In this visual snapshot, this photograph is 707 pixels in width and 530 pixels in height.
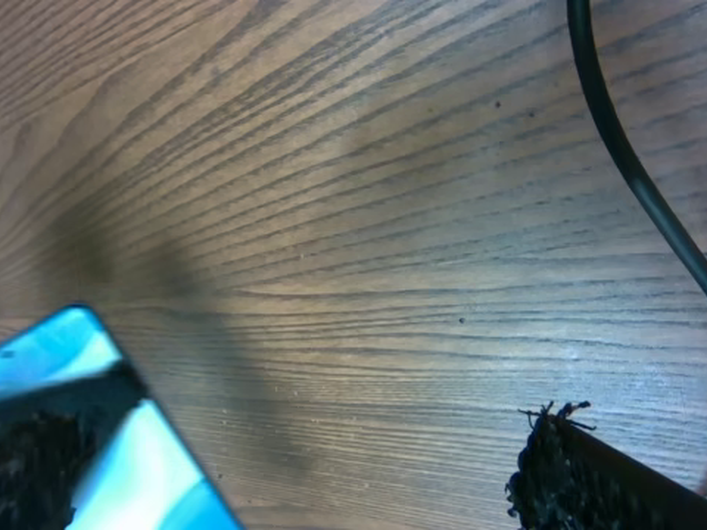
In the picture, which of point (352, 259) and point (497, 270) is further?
point (352, 259)

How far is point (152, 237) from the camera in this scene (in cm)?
25.4

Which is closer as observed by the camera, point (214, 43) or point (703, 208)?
point (703, 208)

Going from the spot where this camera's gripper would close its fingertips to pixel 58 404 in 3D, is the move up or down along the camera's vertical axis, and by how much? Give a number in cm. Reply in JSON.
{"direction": "down", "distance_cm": 2.0}

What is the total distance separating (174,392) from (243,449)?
0.198 ft

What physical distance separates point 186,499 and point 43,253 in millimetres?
198

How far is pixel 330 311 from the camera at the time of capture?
0.754 ft

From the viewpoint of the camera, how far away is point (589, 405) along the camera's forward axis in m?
0.201

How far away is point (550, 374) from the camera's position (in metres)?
0.202

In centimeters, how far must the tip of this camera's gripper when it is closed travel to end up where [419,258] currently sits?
11.7

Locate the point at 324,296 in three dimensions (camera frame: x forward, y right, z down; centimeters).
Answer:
(22.7, -1.4, 1.5)

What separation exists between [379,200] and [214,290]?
0.366 feet

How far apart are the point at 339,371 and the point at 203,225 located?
101 millimetres

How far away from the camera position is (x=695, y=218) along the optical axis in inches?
6.22

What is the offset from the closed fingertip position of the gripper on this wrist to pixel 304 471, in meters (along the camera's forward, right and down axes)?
(0.201, -0.021, 0.094)

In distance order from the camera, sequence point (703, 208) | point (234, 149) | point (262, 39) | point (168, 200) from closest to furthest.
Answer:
point (703, 208)
point (262, 39)
point (234, 149)
point (168, 200)

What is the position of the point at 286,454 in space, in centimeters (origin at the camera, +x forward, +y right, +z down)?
(29.5, -4.2, 11.8)

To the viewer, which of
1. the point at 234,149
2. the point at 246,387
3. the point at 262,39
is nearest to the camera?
the point at 262,39

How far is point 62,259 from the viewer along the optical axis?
0.297 m

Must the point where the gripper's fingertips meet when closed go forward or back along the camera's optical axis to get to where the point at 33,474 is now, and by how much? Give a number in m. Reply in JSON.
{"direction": "back", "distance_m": 0.021}

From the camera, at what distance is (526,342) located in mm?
199

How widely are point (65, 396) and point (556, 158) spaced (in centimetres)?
20.1

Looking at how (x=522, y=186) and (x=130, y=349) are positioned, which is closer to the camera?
(x=522, y=186)

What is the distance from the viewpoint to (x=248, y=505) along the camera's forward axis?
341mm

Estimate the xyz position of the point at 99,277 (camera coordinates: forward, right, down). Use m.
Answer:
(0.289, -0.162, 0.008)

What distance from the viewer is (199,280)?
0.837ft

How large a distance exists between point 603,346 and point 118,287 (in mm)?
259
